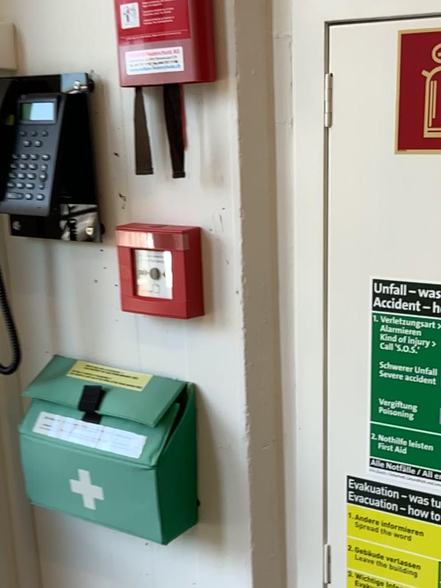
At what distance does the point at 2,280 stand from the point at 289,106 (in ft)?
2.02

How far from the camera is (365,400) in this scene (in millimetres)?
1221

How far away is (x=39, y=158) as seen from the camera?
1.35 meters

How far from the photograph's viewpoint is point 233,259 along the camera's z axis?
49.6 inches

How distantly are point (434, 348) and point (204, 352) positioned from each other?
1.21 feet

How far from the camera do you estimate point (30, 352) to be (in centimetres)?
157

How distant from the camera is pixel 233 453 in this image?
52.6 inches

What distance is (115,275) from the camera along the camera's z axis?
141cm

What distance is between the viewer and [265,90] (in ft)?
3.97

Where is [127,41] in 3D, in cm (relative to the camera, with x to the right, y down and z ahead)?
(-13, -35, 126)

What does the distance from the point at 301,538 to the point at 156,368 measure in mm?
357

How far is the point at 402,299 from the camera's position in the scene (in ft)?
3.79

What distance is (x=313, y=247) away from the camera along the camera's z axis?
47.9 inches

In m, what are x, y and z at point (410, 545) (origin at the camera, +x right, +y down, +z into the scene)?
(0.28, 0.37, 1.22)

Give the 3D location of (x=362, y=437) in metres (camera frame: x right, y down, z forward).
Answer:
(0.21, 0.21, 1.24)
